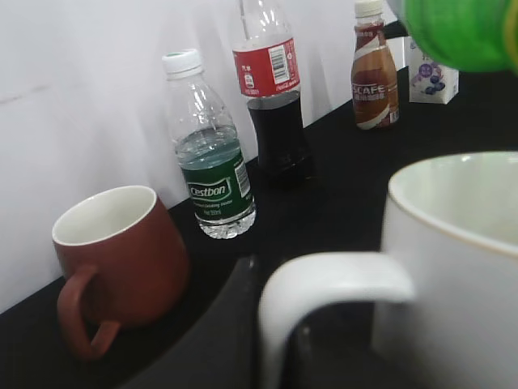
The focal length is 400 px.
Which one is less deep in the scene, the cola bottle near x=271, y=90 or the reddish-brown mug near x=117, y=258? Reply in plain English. Checking the cola bottle near x=271, y=90 against the reddish-brown mug near x=117, y=258, the one with less depth is the reddish-brown mug.
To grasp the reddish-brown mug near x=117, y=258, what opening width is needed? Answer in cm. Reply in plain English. Side to side, the width of the reddish-brown mug near x=117, y=258 is about 8.4 cm.
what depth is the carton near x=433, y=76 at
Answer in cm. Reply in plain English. In this image, the depth of the carton near x=433, y=76 is roughly 50.2 cm.
